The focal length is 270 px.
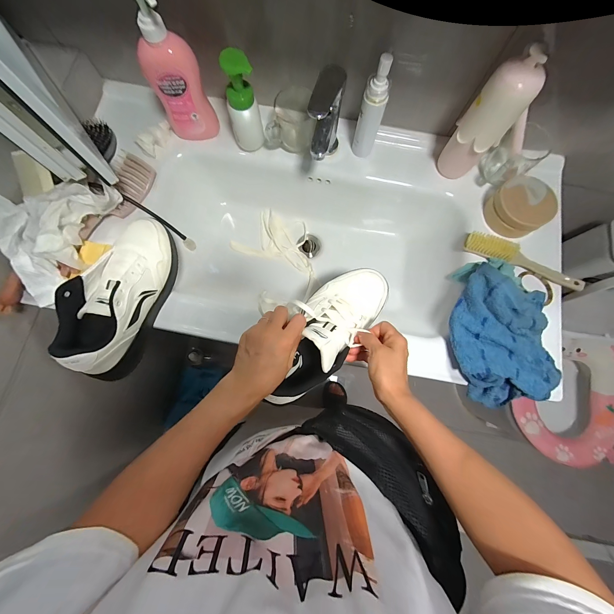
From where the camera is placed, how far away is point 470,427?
47.34 inches

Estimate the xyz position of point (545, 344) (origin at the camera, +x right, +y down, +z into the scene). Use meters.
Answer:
(0.433, 0.067, 0.489)

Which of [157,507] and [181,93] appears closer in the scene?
[157,507]

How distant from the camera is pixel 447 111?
1.726 ft

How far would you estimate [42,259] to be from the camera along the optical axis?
0.460 meters

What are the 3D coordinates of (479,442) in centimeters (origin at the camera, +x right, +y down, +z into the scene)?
(74.0, 58.0, 115.8)

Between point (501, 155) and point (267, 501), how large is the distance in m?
0.705

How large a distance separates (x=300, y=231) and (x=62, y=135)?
434mm

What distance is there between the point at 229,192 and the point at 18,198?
1.197 ft

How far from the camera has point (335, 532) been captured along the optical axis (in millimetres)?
225

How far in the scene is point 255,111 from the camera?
1.640 ft

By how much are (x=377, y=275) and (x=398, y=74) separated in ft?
1.332

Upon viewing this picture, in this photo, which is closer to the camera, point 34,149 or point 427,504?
point 427,504

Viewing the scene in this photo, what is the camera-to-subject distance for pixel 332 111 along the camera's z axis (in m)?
0.467

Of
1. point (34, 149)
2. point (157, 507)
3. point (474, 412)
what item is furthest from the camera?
point (474, 412)

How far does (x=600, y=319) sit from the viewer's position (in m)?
0.917

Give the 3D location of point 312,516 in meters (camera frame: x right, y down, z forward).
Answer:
(0.005, 0.194, 0.250)

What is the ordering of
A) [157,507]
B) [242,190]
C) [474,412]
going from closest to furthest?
[157,507], [242,190], [474,412]

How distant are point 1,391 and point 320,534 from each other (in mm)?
653

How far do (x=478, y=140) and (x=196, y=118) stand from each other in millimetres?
510

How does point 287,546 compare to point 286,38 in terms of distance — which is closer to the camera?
point 287,546

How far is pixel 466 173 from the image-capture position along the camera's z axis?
1.802 ft

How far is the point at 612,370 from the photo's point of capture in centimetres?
88.4
